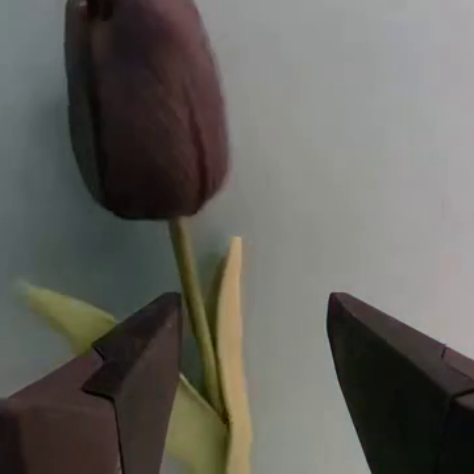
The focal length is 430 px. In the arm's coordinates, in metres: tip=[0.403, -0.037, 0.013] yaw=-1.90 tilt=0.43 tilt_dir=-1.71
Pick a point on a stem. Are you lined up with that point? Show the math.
Stem: at (182, 245)
Going straight down, the gripper lands at: (230, 291)
Offset right in the picture: about -0.015 m
Offset up in the picture: about 0.016 m
Picture right, in the arm's axes = (cos(yaw), sin(yaw)) = (cos(-1.90), sin(-1.90)) = (-0.323, -0.946)
Picture up, in the arm's axes = (-sin(yaw), cos(yaw)) = (0.946, -0.323)
Move = offset right * picture right + offset up * picture up = -0.015 * (-0.323, -0.946) + 0.016 * (0.946, -0.323) = (0.020, 0.009) m
New position = tip + move = (0.403, -0.037) + (0.020, 0.009) = (0.423, -0.028) m
Length of the move = sqrt(0.020^2 + 0.009^2) = 0.022 m
Lined up (within 0.02 m)? 0.022 >= 0.02, so no
